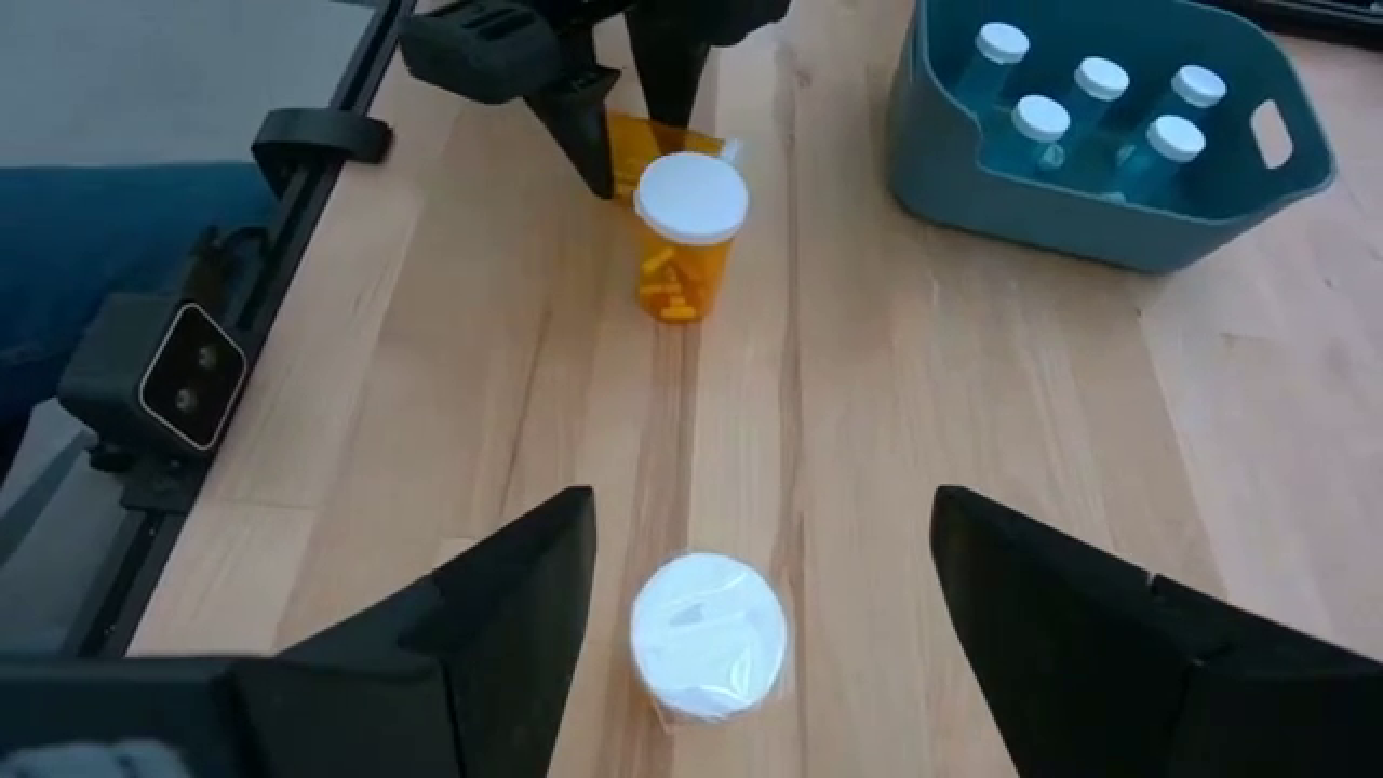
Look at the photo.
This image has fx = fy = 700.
Measured from the camera, the close white cap at pixel column 694, row 193 is 27.9 cm away.
The real-world width of the close white cap at pixel column 694, row 193 is close to 4.4 cm.
Measured point to point, the close white cap at pixel column 694, row 193 and the bottle at pixel column 1174, row 141 are 25.2 cm apart.
The range from the camera to the bottle at pixel column 1174, row 141 is 34.4 cm.
